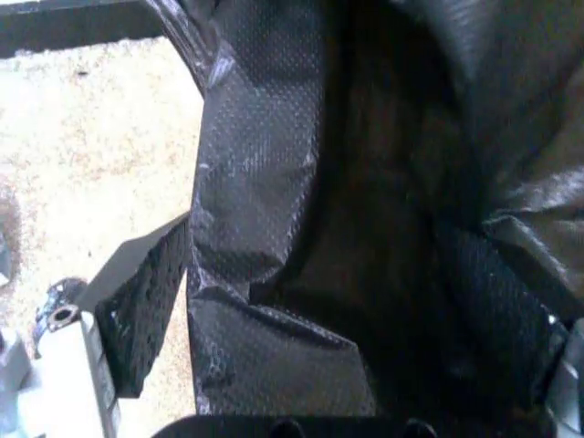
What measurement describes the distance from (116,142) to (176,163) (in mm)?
77

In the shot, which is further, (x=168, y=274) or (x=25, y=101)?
(x=25, y=101)

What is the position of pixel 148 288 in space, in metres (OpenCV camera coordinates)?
(-0.044, 0.015, 0.090)

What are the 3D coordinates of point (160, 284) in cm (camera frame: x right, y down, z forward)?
(-4.3, 1.6, 9.7)

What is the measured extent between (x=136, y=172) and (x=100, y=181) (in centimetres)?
4.1

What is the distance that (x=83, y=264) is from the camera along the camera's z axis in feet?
1.072

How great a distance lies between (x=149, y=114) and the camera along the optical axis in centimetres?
36.6

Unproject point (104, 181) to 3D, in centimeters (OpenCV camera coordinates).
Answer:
(-21.9, -3.6, 34.6)

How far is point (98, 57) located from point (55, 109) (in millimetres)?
71

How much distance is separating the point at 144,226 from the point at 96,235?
5.4 centimetres

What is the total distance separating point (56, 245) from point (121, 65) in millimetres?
183

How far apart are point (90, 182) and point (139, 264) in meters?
0.324

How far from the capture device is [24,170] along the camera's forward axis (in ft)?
1.126

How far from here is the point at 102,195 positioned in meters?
0.343

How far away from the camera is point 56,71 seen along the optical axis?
1.213 ft

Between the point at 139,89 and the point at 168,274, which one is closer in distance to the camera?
the point at 168,274

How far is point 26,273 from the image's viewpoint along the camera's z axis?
32.2 cm

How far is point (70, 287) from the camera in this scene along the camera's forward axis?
0.319 m

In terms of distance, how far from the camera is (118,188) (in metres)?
0.346

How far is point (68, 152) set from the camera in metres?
0.351

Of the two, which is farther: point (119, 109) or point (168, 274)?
point (119, 109)
